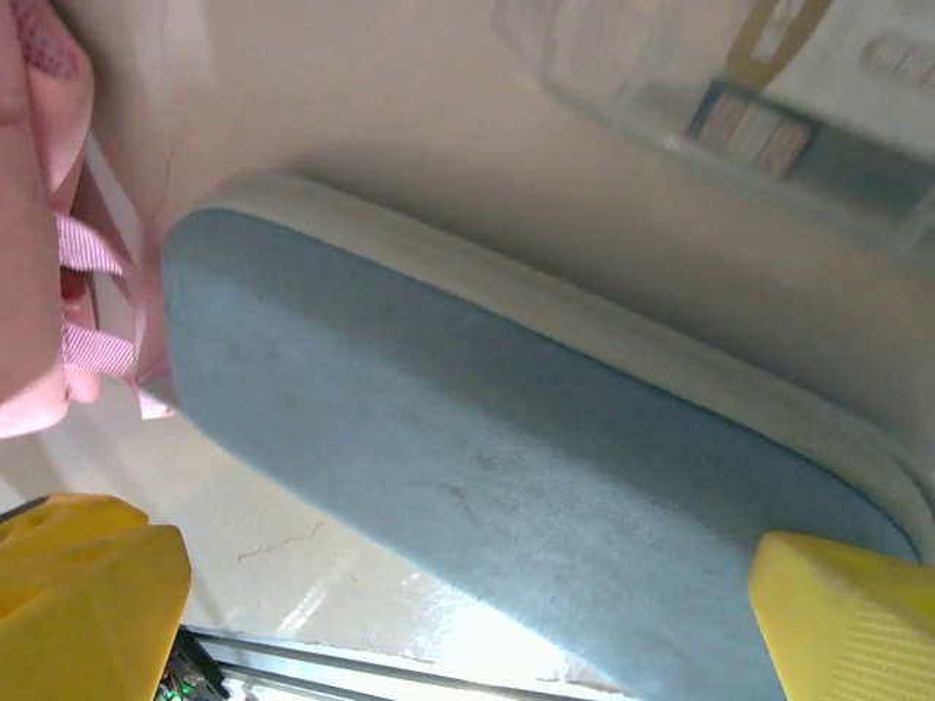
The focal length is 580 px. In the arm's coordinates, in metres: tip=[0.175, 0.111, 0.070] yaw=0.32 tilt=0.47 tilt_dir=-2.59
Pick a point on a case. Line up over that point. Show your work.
Case: pixel (497, 468)
Going straight down, the gripper lands at: (519, 477)
Error right in the picture ≈ -0.004 m
Error up in the picture ≈ -0.001 m
Picture right, in the arm's axes = (cos(yaw), sin(yaw)) = (cos(0.32), sin(0.32)) = (0.949, 0.315)
Picture up, in the arm's axes = (-sin(yaw), cos(yaw)) = (-0.315, 0.949)
Move = error right · picture right + error up · picture up = -0.004 · (0.949, 0.315) + (-0.001) · (-0.315, 0.949) = (-0.003, -0.002) m
New position = tip + move = (0.175, 0.111) + (-0.003, -0.002) = (0.172, 0.109) m
Distance to move = √((-0.003)² + (-0.002)²) = 0.004 m
Lined up before the move (within 0.02 m)? 0.004 < 0.02, so yes
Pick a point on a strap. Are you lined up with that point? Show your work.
Strap: pixel (98, 351)
Going straight down, the gripper lands at: (519, 477)
Error right in the picture ≈ -0.179 m
Error up in the picture ≈ -0.039 m (as if seen from straight overhead; perspective puts the point's pixel above the landing spot)
Picture right, in the arm's axes = (cos(yaw), sin(yaw)) = (cos(0.32), sin(0.32)) = (0.949, 0.315)
Picture up, in the arm's axes = (-sin(yaw), cos(yaw)) = (-0.315, 0.949)
Move = error right · picture right + error up · picture up = -0.179 · (0.949, 0.315) + (-0.039) · (-0.315, 0.949) = (-0.158, -0.093) m
New position = tip + move = (0.175, 0.111) + (-0.158, -0.093) = (0.017, 0.018) m
Distance to move = √((-0.158)² + (-0.093)²) = 0.183 m
Lined up (within 0.02 m)? 0.183 ≥ 0.02, so no
